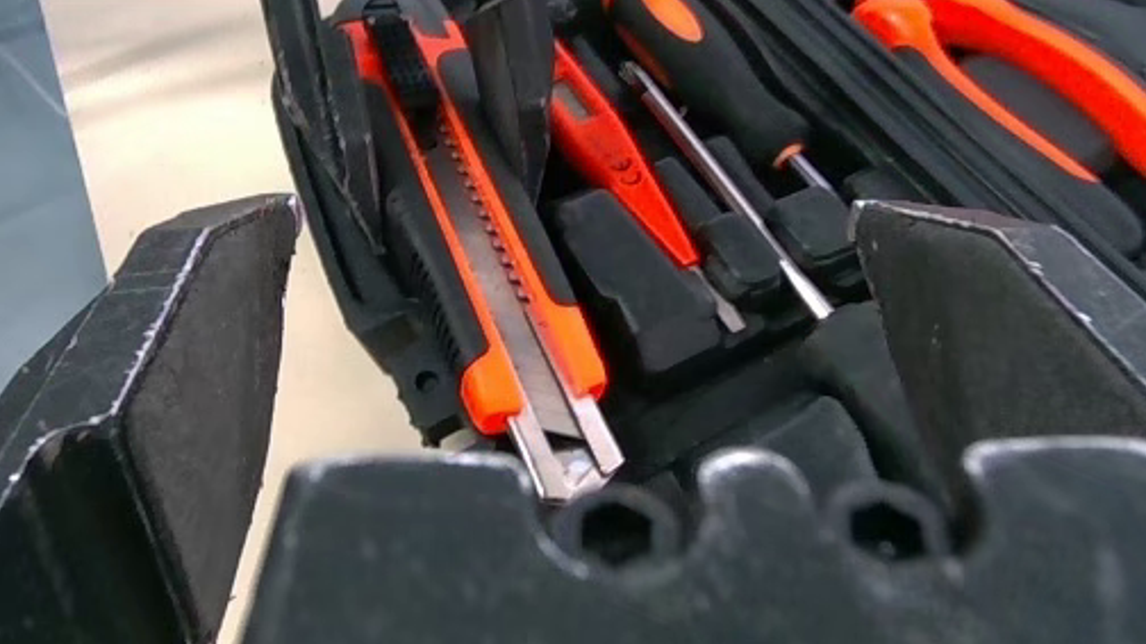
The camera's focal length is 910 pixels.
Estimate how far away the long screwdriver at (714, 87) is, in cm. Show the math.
Physical size ≈ 2.1 cm
Edge pixels: (691, 110), (744, 60)
Apparent size = √((744 − 691)² + (110 − 60)²) = 73 px
Depth = focal length × physical size / apparent size = 910 × 2.1 / 73 = 26.2 cm
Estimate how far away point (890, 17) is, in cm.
25.8
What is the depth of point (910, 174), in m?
0.229
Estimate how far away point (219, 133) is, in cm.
27.7
